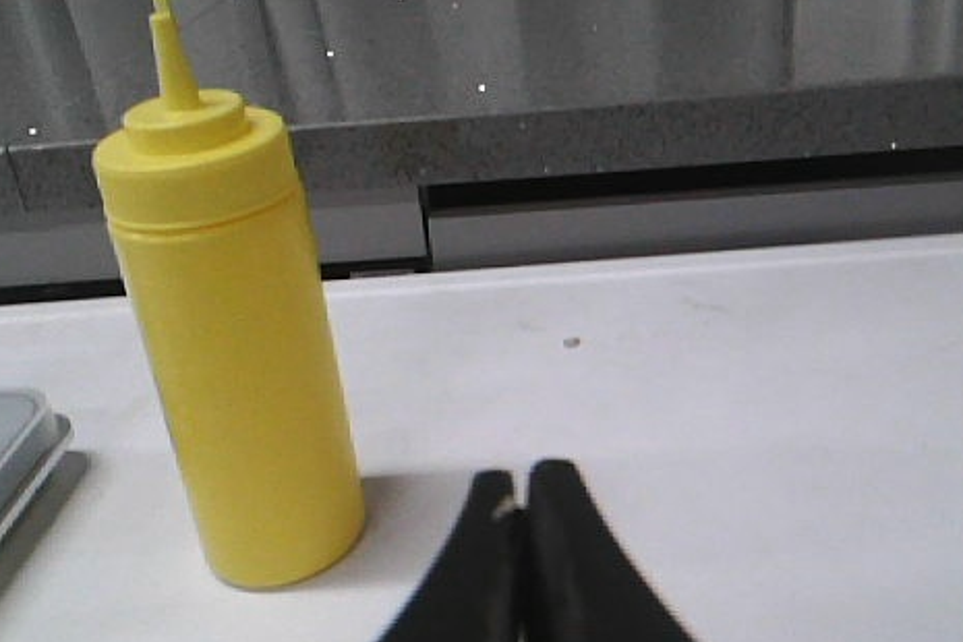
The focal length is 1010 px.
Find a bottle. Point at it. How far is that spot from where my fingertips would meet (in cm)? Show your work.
Where the fingertips would meet: at (543, 540), depth ≈ 11.7 cm
Bottle: at (206, 206), depth ≈ 30.7 cm
Ahead = object depth − fingertip depth = 30.7 − 11.7 = 19.0 cm
Right of the fingertips ≈ -10.1 cm
Down from the fingertips ≈ -5.0 cm
Total distance = √(ahead² + right² + down²) = √(19.0² + (-10.1)² + (-5.0)²) = 22.1 cm
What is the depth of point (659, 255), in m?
0.582
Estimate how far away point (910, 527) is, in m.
0.368
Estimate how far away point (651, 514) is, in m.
0.386
